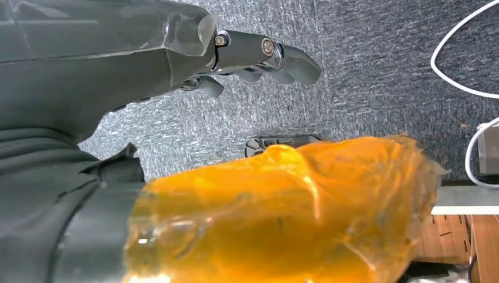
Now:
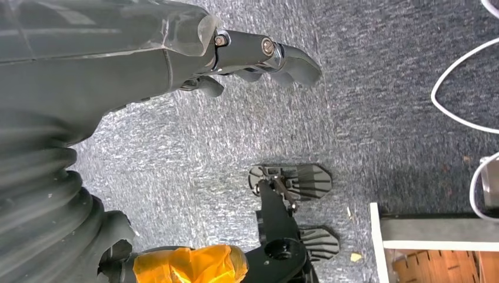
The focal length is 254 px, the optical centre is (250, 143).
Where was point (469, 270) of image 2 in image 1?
[461, 236]
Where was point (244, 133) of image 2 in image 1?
[240, 105]
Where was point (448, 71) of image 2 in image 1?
[449, 35]
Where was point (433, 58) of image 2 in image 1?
[434, 21]
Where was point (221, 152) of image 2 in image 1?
[217, 126]
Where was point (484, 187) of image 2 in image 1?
[480, 154]
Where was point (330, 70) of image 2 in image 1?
[328, 37]
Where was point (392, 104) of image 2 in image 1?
[390, 71]
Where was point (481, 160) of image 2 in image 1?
[478, 127]
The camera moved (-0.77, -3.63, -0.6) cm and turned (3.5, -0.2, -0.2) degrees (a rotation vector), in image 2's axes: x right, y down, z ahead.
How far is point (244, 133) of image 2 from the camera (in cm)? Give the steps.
Same point in image 1: (240, 105)
Lens distortion: small
With the camera's turn undone = (240, 105) rotated by (-3.5, 0.2, 0.2) degrees = (241, 121)
Parallax in y = 121 - 133 = -12 px
Pixels from centre = 121 - 143 = -22 px
Depth = (focal length · move down - pixels from centre · move ahead) / parallax = (254 · (-3.63) - (-22) · (-0.6)) / (-12) = (-922.02 - 13.2) / (-12) = -935.22 / (-12) = 77.9 cm
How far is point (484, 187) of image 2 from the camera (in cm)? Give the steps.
Same point in image 1: (480, 154)
Lens distortion: small
With the camera's turn undone = (480, 154) rotated by (-3.5, 0.2, 0.2) degrees = (483, 170)
Parallax in y = 170 - 187 = -17 px
Pixels from centre = 170 - 143 = 27 px
Depth = (focal length · move down - pixels from centre · move ahead) / parallax = (254 · (-3.63) - 27 · (-0.6)) / (-17) = (-922.02 - (-16.2)) / (-17) = -905.82 / (-17) = 53.3 cm
